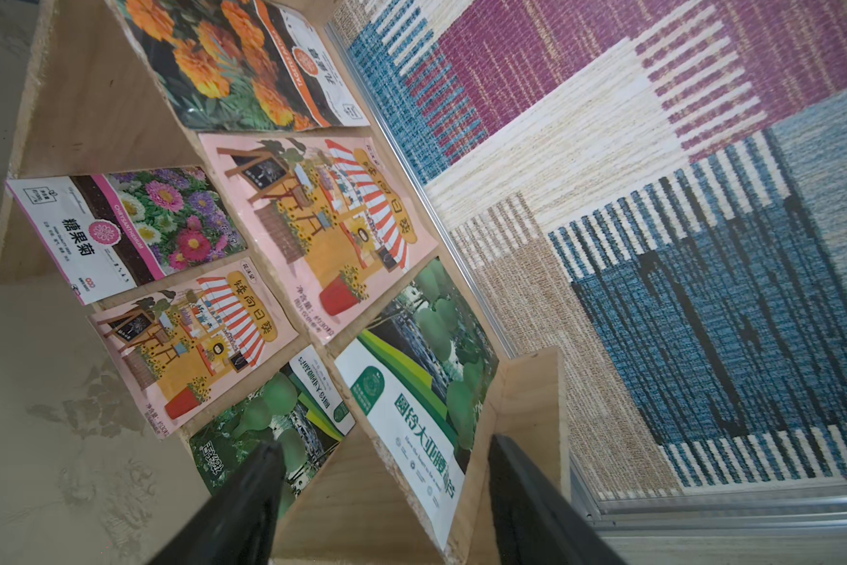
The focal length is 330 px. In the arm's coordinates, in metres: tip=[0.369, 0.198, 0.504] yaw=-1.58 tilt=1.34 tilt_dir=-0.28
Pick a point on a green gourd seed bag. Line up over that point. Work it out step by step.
Green gourd seed bag: at (410, 398)
Spot straight below the gripper: (30, 552)
Gap right in the image ≈ 0.076 m
Gap up in the image ≈ 0.057 m
Image right, in the arm's axes = (cos(yaw), sin(yaw)) = (cos(-1.58), sin(-1.58)) = (-0.009, -1.000)
Image up, in the arm's axes = (-sin(yaw), cos(yaw)) = (1.000, -0.009)
Move = gap right × image right + gap up × image up = 0.076 × (-0.009, -1.000) + 0.057 × (1.000, -0.009) = (0.056, -0.077) m
Target = tip + move = (0.369, 0.198) + (0.056, -0.077) = (0.425, 0.121) m
Length of the move = √(0.056² + (-0.077)²) = 0.095 m
Already lined up (within 0.02 m)? 0.095 ≥ 0.02, so no
